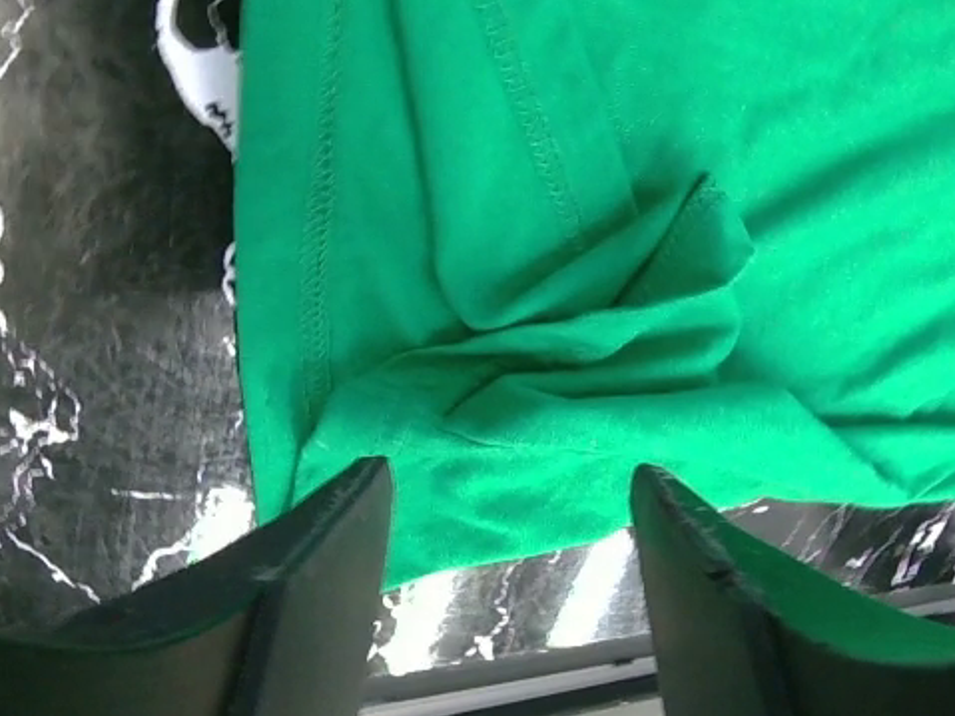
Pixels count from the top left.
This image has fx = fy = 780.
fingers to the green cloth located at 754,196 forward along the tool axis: 0.089 m
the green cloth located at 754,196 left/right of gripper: Right
